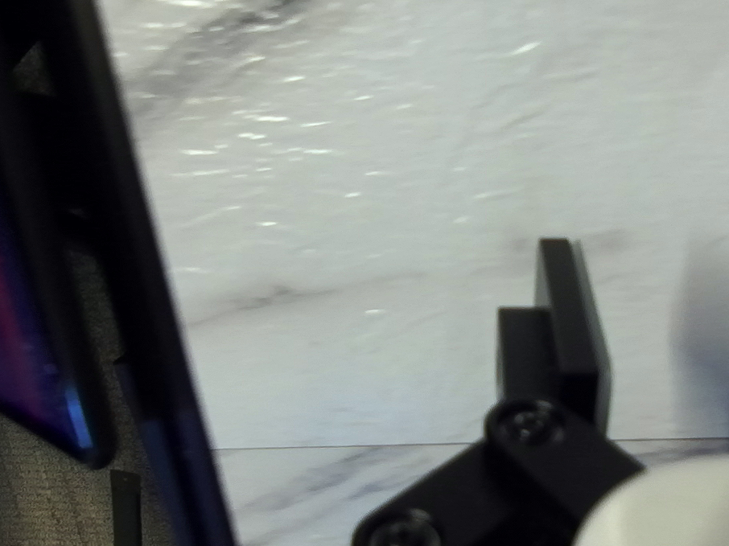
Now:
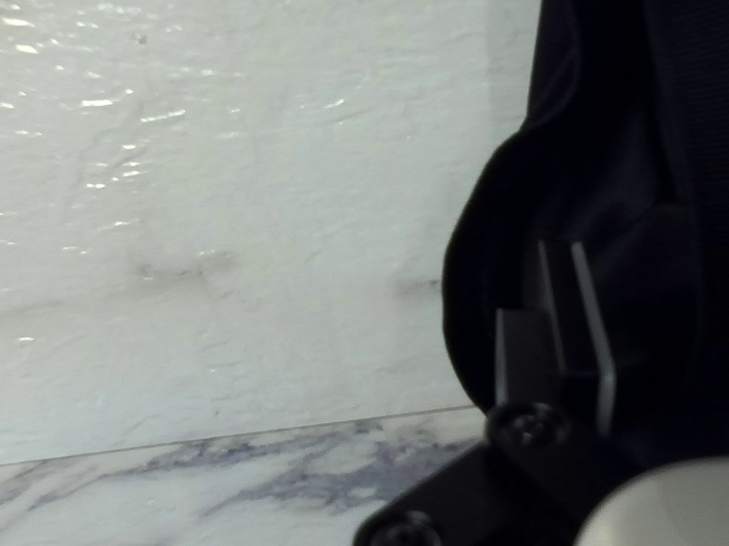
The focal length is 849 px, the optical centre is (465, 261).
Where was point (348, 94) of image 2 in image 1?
out of view
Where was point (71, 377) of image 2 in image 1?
[418, 357]
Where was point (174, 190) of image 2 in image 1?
[568, 157]
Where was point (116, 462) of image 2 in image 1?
hidden
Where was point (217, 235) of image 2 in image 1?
[609, 210]
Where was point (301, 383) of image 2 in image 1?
[675, 387]
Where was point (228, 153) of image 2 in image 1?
[637, 117]
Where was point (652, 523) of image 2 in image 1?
on the gripper
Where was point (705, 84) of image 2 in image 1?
out of view
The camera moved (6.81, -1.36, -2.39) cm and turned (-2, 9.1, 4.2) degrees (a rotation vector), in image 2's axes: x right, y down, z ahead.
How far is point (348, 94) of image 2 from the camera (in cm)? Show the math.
Match in image 1: out of view, so can't triangulate
Depth: about 21.7 cm
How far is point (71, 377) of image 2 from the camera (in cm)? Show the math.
Match in image 1: (418, 357)
Lens distortion: small
Corrected for the turn = (418, 357) rotated by (2, -9.1, -4.2) degrees = (287, 337)
Parallax in x = 287 - 71 = 216 px
Pixels from centre = 287 - 465 = -178 px
Depth = (focal length * move right - pixels from centre * move ahead) / parallax = (849 * 6.81 - (-178) * (-2.39)) / 216 = (5781.69 - 425.42) / 216 = 5356.27 / 216 = 24.8 cm
